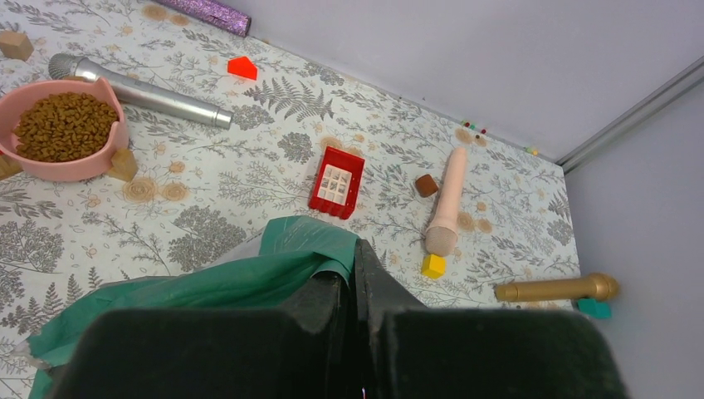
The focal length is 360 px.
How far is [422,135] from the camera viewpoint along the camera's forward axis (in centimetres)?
69.3

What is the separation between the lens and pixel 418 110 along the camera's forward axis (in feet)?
2.374

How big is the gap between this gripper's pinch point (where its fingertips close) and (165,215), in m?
0.392

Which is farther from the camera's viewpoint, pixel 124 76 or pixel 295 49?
pixel 295 49

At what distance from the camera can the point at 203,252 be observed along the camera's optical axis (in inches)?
17.77

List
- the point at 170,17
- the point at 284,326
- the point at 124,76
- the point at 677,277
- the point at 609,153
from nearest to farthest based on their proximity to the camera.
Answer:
the point at 284,326, the point at 124,76, the point at 677,277, the point at 170,17, the point at 609,153

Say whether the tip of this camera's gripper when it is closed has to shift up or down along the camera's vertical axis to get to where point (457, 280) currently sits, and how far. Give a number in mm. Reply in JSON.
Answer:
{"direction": "down", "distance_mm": 101}

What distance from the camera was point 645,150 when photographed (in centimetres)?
64.6

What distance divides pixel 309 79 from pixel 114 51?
1.020ft

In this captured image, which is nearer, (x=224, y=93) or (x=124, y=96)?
(x=124, y=96)

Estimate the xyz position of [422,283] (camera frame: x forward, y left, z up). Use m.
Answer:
(0.534, -0.100, -0.119)

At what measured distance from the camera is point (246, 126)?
56.5 centimetres

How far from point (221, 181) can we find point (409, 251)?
0.296 metres

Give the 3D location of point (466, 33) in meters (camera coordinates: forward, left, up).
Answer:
(0.612, -0.191, 0.291)

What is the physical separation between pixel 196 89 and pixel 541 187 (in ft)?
2.217

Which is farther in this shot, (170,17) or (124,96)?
(170,17)

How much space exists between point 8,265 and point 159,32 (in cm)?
42.0

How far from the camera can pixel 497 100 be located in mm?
716

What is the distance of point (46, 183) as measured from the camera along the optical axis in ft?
1.406

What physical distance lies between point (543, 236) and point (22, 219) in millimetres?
777

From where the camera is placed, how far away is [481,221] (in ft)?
2.077

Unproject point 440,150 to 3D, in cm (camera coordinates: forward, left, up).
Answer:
(68.9, -16.3, 10.1)

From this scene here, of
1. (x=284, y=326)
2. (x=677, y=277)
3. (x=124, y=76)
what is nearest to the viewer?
(x=284, y=326)

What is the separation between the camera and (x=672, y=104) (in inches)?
24.44

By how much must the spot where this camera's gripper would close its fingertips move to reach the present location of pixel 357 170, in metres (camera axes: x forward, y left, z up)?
(0.422, -0.004, 0.070)

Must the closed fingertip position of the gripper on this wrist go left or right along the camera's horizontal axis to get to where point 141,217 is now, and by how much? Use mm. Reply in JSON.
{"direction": "left", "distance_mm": 267}

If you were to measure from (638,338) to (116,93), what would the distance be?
0.866 meters
